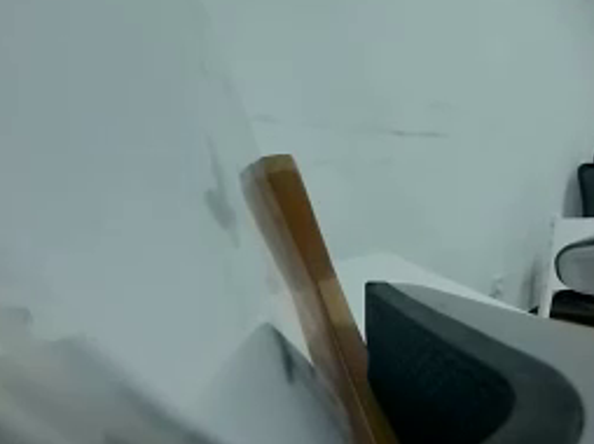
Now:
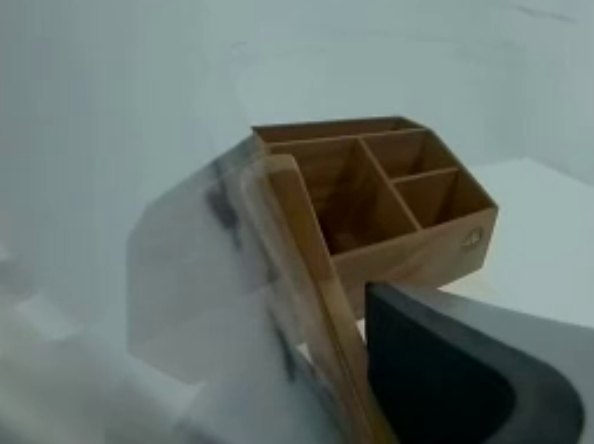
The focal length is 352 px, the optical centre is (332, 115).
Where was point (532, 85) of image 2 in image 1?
[411, 191]
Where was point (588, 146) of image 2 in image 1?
[480, 236]
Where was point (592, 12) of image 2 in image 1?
[466, 126]
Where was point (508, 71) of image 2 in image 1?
[387, 182]
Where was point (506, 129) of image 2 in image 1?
[391, 229]
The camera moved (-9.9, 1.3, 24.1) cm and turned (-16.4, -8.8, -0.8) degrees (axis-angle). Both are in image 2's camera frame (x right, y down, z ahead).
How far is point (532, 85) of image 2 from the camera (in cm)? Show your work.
Same point in image 1: (411, 191)
Lens distortion: too large to triangulate
Depth ≈ 87.2 cm
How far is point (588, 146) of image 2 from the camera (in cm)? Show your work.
Same point in image 1: (480, 236)
Lens distortion: too large to triangulate
Depth ≈ 112.3 cm
